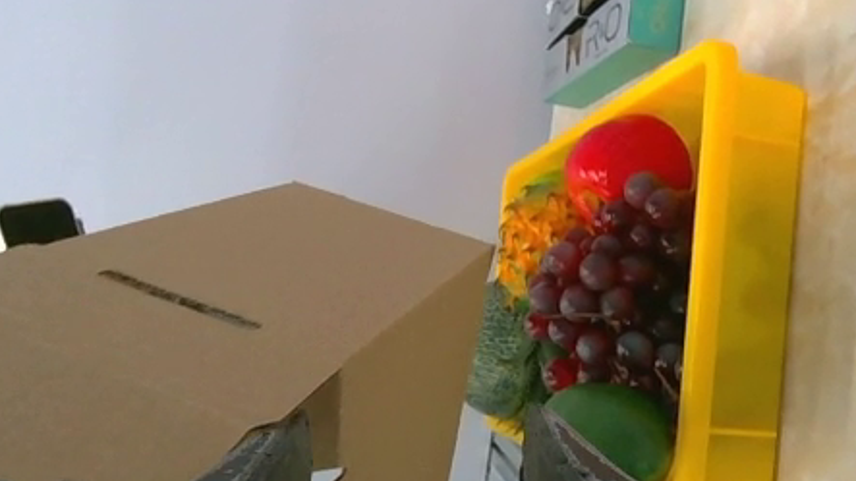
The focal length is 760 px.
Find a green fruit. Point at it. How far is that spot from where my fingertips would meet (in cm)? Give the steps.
Where the fingertips would meet: at (417, 422), depth ≈ 14.9 cm
Green fruit: at (615, 418), depth ≈ 37.5 cm
Ahead = object depth - fingertip depth = 37.5 - 14.9 = 22.6 cm
Right of the fingertips ≈ 9.2 cm
Down from the fingertips ≈ 2.9 cm
Straight-line distance = sqrt(ahead^2 + right^2 + down^2) = sqrt(22.6^2 + 9.2^2 + 2.9^2) = 24.6 cm
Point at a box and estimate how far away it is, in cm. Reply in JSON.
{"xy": [632, 33], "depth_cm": 53.0}
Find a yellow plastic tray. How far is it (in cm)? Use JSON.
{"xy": [739, 120], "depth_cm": 37.9}
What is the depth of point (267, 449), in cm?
11.5
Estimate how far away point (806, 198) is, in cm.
39.1
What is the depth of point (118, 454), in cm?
12.4
